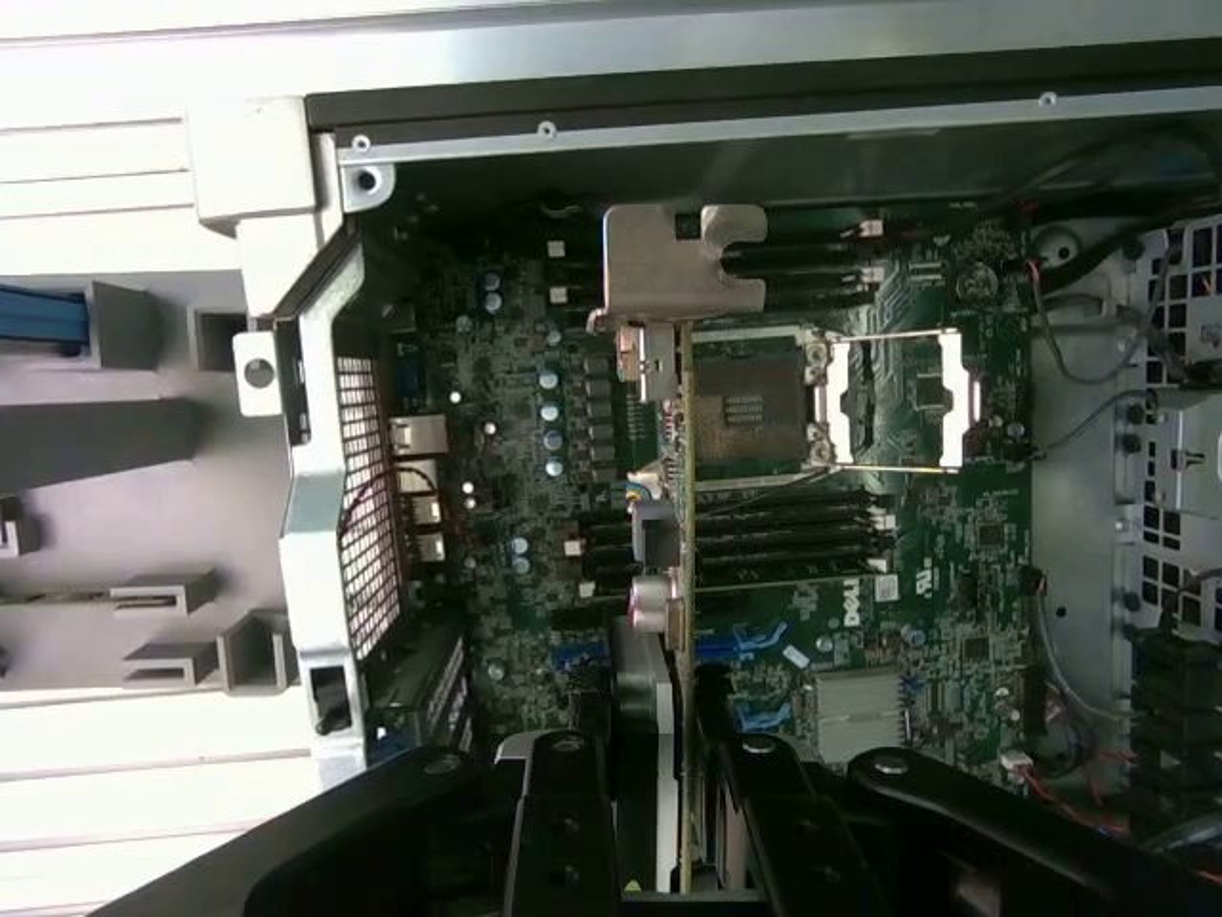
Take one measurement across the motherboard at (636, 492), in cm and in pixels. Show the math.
True span ≈ 30.4 cm
Opposite edges: (401, 492), (1030, 492)
Span in the image = 1030 - 401 = 629 px
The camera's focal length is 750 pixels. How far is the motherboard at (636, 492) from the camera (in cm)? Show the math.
Depth = focal length × true span / span in the image = 750 × 30.4 / 629 = 36.2 cm
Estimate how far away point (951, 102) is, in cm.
20.3
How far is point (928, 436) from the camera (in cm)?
36.4
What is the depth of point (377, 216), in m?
0.231
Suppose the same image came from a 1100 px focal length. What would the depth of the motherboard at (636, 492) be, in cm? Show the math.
Depth = focal length × true span / span in the image = 1100 × 30.4 / 629 = 53.2 cm
